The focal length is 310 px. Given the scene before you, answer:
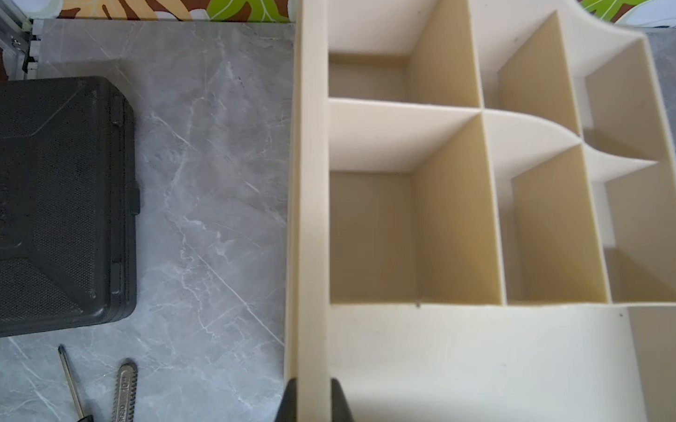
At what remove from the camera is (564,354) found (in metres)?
0.16

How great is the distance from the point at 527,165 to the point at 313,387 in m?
0.15

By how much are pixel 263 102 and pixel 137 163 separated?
165 millimetres

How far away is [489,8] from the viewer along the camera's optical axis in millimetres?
162

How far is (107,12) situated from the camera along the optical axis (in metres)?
0.40

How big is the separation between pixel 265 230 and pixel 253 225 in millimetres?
15

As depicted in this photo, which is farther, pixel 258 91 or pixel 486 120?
pixel 258 91

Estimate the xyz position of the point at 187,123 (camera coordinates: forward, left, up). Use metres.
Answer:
(0.371, 0.185, 0.099)

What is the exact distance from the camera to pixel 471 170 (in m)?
0.14

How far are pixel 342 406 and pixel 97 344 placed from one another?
0.34 m

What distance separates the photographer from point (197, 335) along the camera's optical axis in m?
0.32

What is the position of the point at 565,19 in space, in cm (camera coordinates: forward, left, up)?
(16.9, -11.1, 8.8)

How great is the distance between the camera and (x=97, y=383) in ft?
0.96

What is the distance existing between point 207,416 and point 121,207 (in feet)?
0.71

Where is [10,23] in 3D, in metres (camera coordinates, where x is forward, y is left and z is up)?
(0.361, 0.408, 0.219)

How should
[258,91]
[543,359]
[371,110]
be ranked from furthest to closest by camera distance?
[258,91] > [543,359] > [371,110]

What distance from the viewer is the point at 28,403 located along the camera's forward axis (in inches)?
10.96

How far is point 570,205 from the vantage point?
15.6cm

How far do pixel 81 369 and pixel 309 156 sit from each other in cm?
36.8

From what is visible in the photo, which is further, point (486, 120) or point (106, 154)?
point (106, 154)

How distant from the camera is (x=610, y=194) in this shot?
0.18 meters

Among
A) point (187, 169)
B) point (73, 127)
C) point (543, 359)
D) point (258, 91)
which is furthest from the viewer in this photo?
point (258, 91)

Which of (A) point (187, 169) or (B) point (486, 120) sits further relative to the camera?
(A) point (187, 169)
